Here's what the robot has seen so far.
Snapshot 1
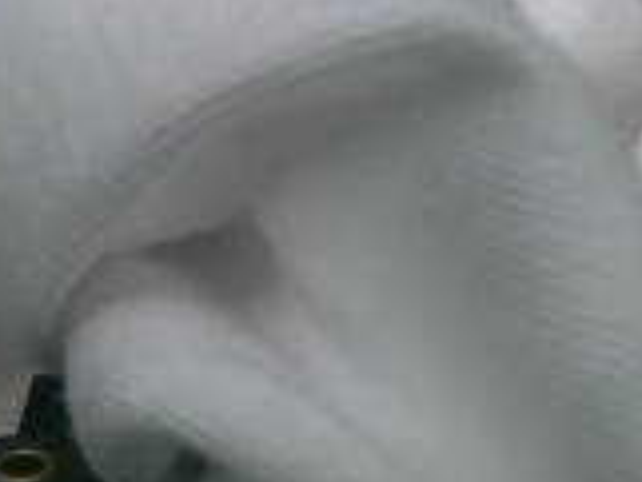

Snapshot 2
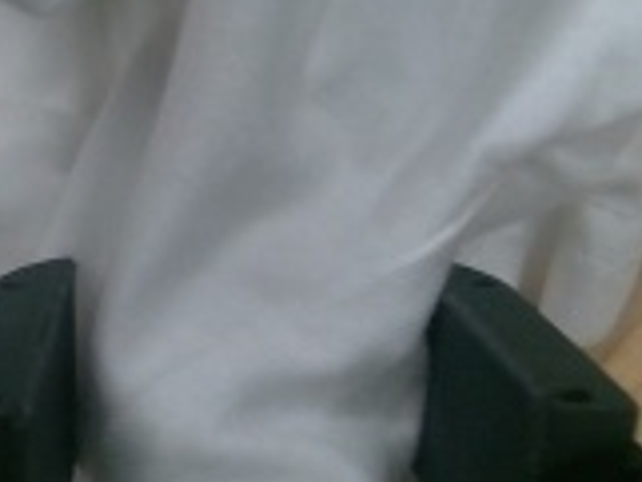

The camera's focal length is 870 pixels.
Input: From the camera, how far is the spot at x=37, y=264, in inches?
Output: 3.7 in
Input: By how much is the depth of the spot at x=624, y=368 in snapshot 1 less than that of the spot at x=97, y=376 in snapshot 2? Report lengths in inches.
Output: 1.0 in
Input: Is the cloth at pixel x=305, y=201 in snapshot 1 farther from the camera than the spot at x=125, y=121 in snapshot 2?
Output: no
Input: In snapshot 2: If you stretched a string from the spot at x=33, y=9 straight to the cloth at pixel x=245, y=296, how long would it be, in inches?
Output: 2.2 in
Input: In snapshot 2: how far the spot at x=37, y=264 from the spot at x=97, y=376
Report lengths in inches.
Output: 0.6 in
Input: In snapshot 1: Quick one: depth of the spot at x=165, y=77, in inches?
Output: 2.6 in
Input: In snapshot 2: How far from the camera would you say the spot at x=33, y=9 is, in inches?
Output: 4.5 in
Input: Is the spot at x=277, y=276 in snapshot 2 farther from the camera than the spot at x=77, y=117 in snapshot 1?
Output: yes
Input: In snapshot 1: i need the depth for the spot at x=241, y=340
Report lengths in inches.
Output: 2.9 in
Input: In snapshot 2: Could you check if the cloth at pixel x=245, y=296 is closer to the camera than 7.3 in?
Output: yes
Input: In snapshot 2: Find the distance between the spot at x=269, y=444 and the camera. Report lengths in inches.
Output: 3.4 in
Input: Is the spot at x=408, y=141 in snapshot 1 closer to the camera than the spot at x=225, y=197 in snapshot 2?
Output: yes
